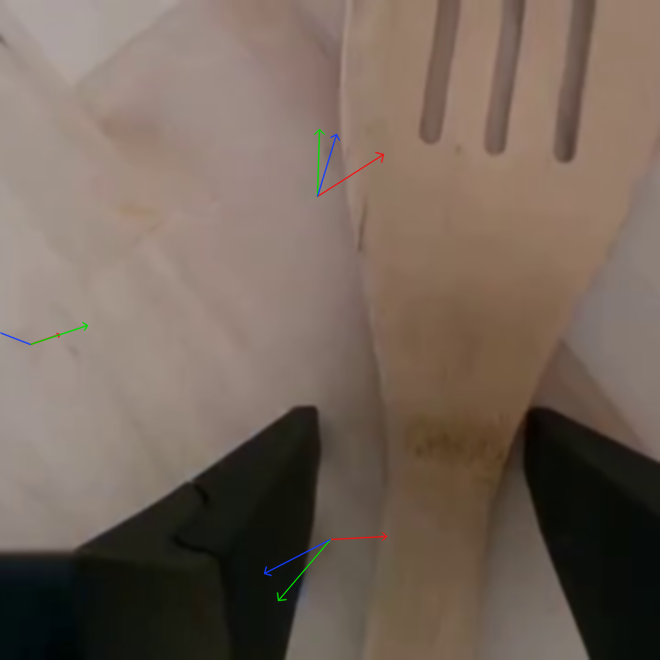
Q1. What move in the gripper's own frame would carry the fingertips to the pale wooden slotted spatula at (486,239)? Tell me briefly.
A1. I'd say 8 mm right, 37 mm up and 2 mm back.

